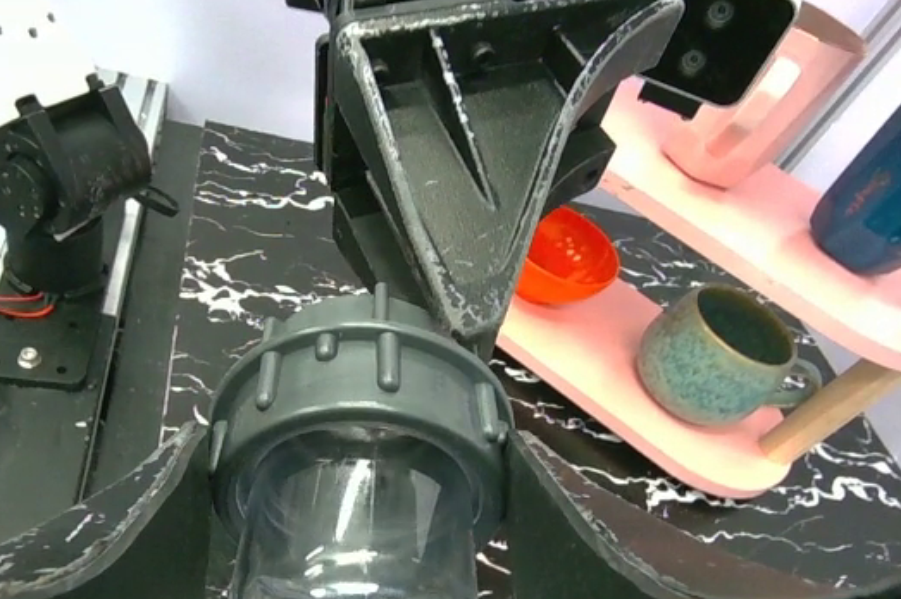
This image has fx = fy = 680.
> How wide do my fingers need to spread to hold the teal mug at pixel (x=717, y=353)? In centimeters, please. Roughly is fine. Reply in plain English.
To grasp the teal mug at pixel (x=717, y=353), the gripper must open about 12 cm.
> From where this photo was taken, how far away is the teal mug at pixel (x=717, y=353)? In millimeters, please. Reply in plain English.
The teal mug at pixel (x=717, y=353) appears at a camera distance of 502 mm.
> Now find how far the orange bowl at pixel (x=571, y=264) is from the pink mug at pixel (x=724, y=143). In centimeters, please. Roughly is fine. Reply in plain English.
As the crow flies, the pink mug at pixel (x=724, y=143) to the orange bowl at pixel (x=571, y=264) is 19 cm.
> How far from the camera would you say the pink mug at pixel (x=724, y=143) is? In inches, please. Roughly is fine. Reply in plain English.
From where the picture was taken, the pink mug at pixel (x=724, y=143) is about 17 in away.
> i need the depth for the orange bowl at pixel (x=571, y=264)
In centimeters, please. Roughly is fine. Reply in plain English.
Looking through the camera, the orange bowl at pixel (x=571, y=264) is about 60 cm away.
